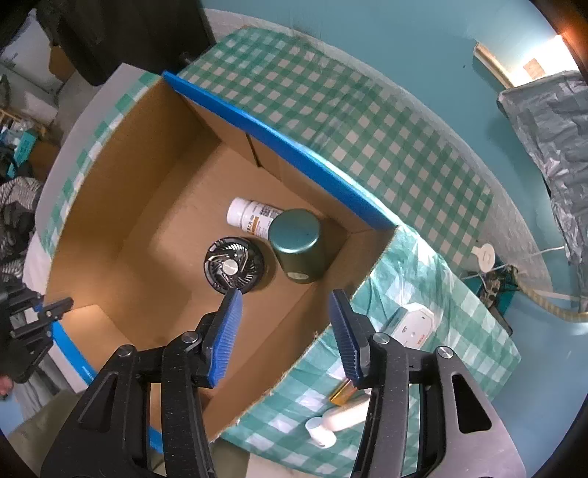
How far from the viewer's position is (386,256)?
0.236m

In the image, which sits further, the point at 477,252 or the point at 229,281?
the point at 477,252

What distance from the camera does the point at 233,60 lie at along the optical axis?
60.9 centimetres

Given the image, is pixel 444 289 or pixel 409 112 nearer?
pixel 444 289

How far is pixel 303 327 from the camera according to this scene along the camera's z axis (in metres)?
0.161

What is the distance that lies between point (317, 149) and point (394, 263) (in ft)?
1.391

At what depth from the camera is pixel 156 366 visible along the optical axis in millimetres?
64

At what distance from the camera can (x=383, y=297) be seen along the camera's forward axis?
9.29 inches

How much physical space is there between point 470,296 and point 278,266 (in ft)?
0.888

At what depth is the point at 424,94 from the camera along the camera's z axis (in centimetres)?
48.4

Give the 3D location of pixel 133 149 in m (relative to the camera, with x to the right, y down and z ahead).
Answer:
(-0.148, -0.086, 0.174)

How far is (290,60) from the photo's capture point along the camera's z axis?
598 mm

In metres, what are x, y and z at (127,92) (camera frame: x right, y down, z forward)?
(-0.269, -0.250, 0.257)

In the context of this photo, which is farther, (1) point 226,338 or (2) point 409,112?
(2) point 409,112

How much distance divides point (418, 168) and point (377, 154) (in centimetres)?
14.1

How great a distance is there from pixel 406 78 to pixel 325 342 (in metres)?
0.718

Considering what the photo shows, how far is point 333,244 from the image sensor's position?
0.236m

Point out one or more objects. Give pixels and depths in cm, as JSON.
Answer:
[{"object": "white bottle", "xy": [345, 419], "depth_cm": 19.8}, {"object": "fan", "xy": [233, 270], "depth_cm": 21.2}, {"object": "canister", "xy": [297, 245], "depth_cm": 15.6}, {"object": "box", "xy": [121, 205], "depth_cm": 20.6}]
